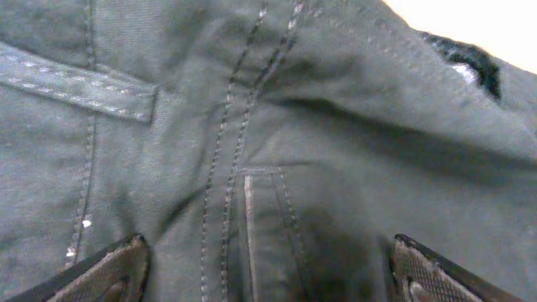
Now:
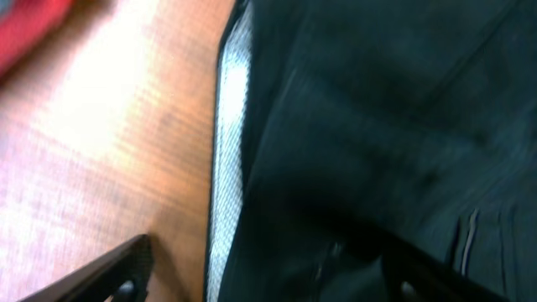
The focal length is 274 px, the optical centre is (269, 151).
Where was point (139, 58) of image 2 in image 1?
out of view
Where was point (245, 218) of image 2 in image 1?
out of view
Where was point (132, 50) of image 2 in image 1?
out of view
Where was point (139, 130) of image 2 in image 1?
out of view
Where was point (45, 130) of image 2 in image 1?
out of view
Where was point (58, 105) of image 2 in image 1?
out of view
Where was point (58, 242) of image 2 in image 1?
out of view
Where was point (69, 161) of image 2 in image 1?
out of view
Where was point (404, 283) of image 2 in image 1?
on the gripper
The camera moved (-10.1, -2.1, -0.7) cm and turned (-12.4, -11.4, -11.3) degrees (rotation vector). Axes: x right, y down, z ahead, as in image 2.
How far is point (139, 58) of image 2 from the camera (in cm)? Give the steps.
In image 1: out of view, so can't triangulate
Estimated depth ≈ 9.5 cm
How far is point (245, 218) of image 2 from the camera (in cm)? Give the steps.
In image 1: out of view, so can't triangulate
Estimated depth ≈ 10.8 cm
